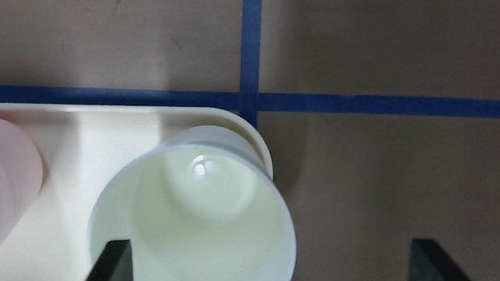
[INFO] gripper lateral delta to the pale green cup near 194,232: Left: 38mm.
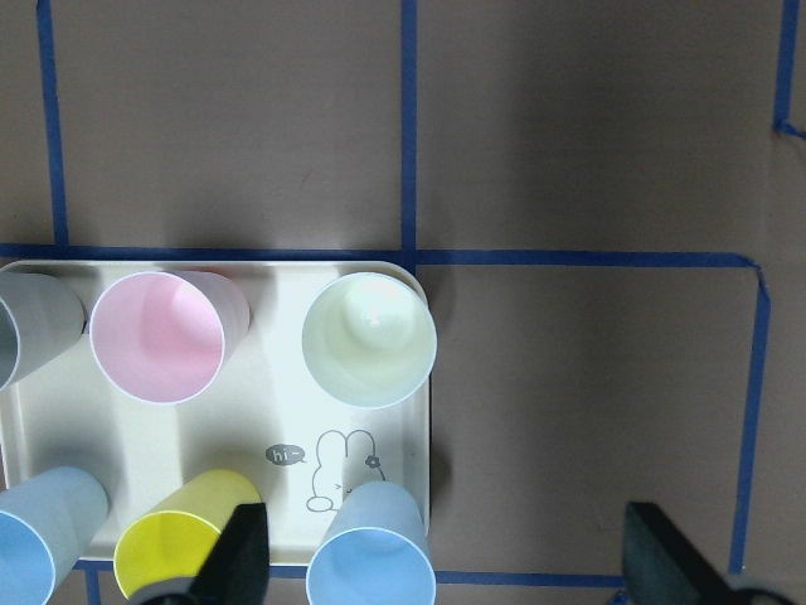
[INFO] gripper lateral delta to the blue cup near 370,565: Left: 39mm.
